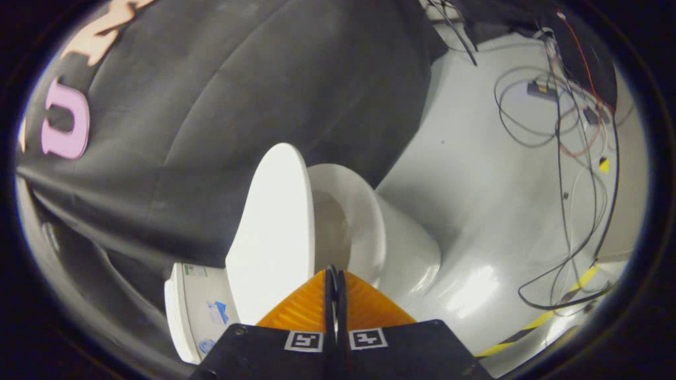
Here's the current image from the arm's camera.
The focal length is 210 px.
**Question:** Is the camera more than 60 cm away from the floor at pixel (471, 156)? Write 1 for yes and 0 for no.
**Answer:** 0

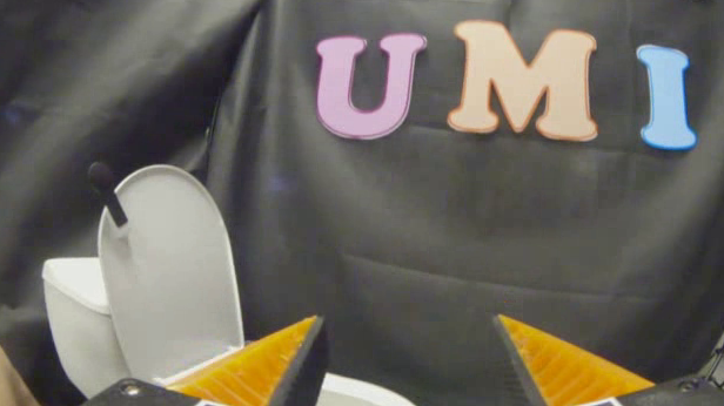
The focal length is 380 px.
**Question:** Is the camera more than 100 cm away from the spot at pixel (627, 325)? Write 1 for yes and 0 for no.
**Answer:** 0

